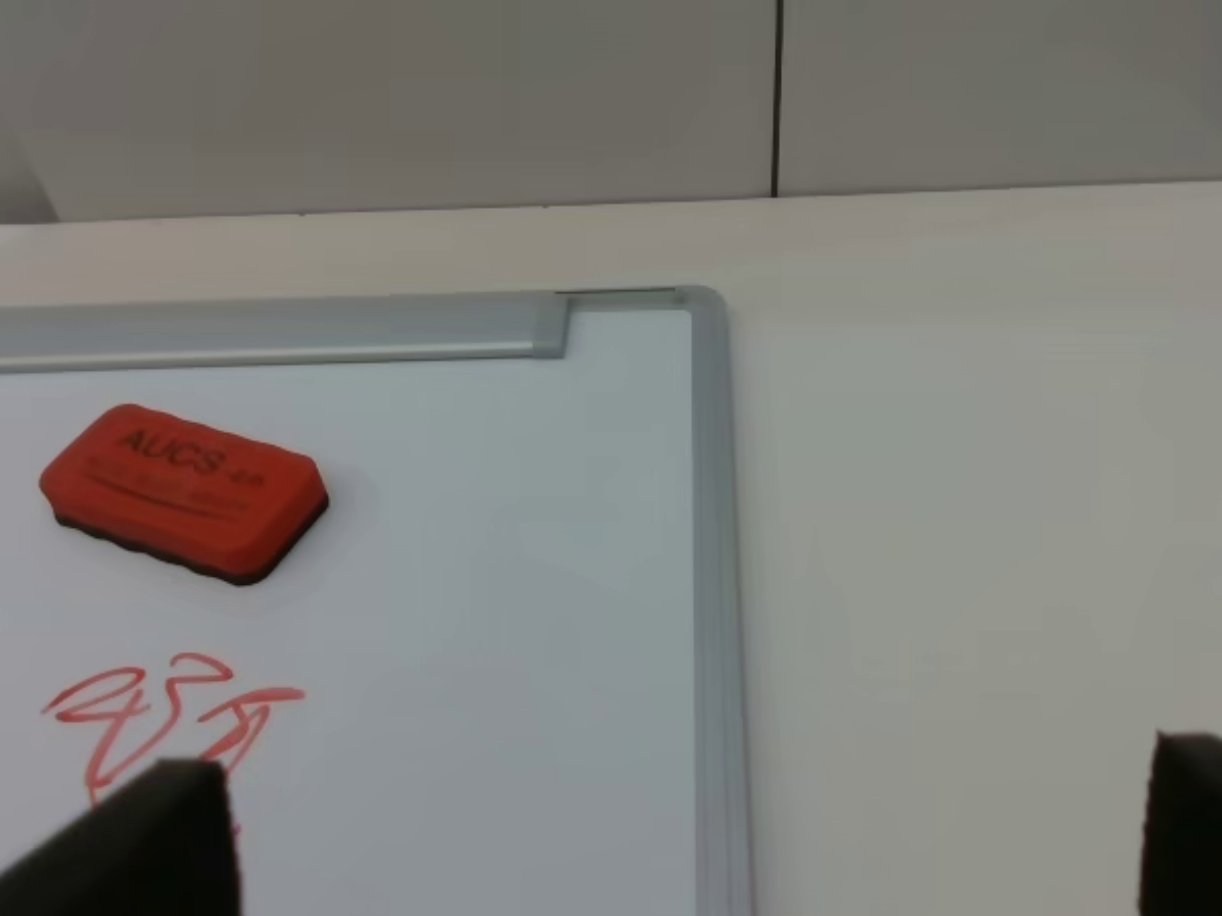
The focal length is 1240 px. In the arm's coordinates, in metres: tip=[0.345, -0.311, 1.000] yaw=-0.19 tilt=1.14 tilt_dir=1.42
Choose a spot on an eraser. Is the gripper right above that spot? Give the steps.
Eraser: pixel (190, 494)
Going straight down, the gripper lands: below the picture
Error right in the picture ≈ -0.189 m
Error up in the picture ≈ 0.271 m
Picture right, in the arm's axes = (cos(yaw), sin(yaw)) = (cos(-0.19), sin(-0.19)) = (0.982, -0.189)
Picture up, in the arm's axes = (-sin(yaw), cos(yaw)) = (0.189, 0.982)
Move = error right × picture right + error up × picture up = -0.189 × (0.982, -0.189) + 0.271 × (0.189, 0.982) = (-0.134, 0.302) m
Target = tip + move = (0.345, -0.311) + (-0.134, 0.302) = (0.211, -0.009) m
Distance to move = √((-0.134)² + 0.302²) = 0.330 m
Lined up (within 0.02 m)? 0.330 ≥ 0.02, so no
